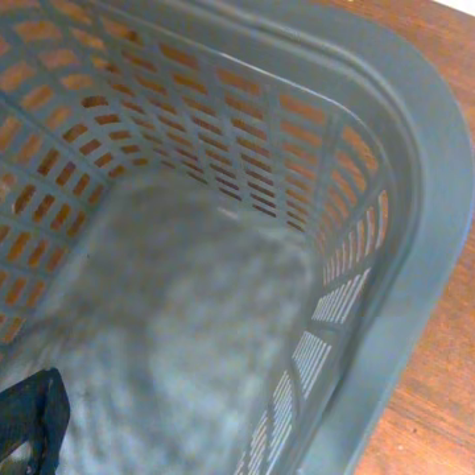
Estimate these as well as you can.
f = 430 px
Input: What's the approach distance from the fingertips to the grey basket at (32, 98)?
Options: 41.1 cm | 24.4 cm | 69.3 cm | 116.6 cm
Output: 24.4 cm
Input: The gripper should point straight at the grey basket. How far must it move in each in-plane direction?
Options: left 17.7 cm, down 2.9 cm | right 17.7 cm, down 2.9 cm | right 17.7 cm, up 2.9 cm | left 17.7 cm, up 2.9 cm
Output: left 17.7 cm, up 2.9 cm
